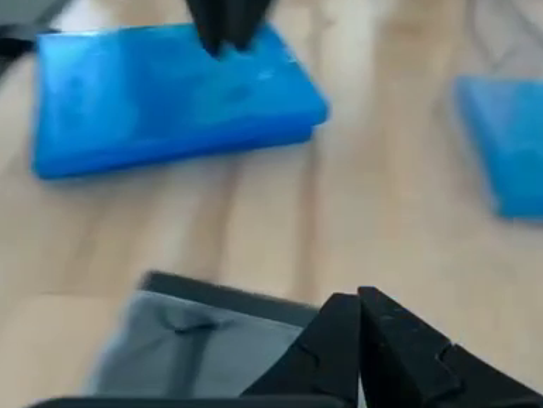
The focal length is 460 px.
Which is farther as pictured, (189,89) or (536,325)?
(189,89)

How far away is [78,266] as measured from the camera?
0.796 feet

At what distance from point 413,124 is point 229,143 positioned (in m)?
0.14

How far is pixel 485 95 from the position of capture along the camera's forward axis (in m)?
0.34

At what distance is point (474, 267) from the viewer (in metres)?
0.24

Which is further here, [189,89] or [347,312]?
[189,89]

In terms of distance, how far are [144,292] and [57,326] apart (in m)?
0.04

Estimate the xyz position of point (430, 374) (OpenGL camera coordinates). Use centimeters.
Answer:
(2.2, -2.4, -6.2)

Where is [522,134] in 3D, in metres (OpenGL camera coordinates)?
(0.175, 0.048, -0.305)

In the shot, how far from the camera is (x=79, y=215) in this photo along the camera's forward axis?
0.27m

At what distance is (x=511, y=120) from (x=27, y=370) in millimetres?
327

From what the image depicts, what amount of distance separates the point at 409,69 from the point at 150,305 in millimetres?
290

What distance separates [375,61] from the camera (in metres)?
0.39

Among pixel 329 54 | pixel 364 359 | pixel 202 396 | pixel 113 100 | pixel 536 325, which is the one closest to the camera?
pixel 364 359

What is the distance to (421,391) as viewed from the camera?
2.32 inches

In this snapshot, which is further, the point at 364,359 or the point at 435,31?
the point at 435,31

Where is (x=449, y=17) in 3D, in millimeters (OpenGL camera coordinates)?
(179, 187, -451)

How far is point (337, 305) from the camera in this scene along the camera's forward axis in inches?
3.60

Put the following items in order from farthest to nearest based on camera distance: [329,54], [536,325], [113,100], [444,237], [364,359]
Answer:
[329,54]
[113,100]
[444,237]
[536,325]
[364,359]

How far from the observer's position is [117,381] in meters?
0.19

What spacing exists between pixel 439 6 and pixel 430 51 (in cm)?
9.9

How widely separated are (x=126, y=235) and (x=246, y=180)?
0.08 m

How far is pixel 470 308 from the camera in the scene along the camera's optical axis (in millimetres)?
223
